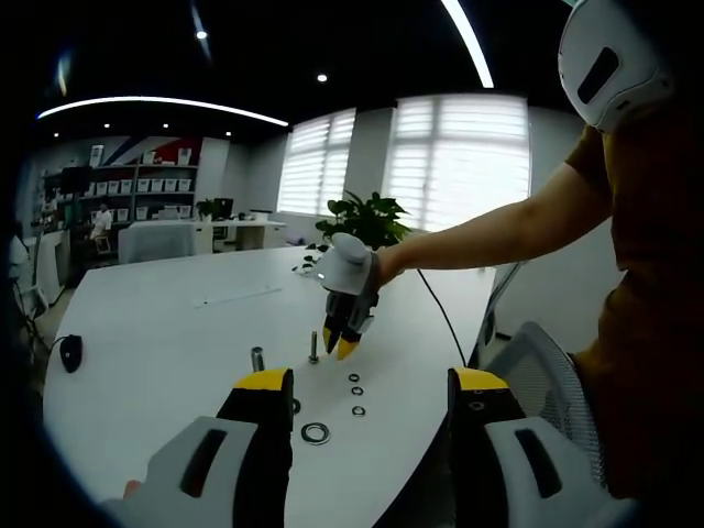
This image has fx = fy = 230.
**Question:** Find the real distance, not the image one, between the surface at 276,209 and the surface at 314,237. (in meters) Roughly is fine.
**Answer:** 1.08m

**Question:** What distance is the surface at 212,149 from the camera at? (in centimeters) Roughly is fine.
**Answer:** 279cm

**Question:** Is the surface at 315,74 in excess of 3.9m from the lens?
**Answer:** No

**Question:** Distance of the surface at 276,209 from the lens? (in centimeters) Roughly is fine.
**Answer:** 373cm

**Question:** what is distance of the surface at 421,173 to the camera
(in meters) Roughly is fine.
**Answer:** 2.27m

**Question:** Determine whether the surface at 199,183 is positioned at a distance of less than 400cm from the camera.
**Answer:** Yes

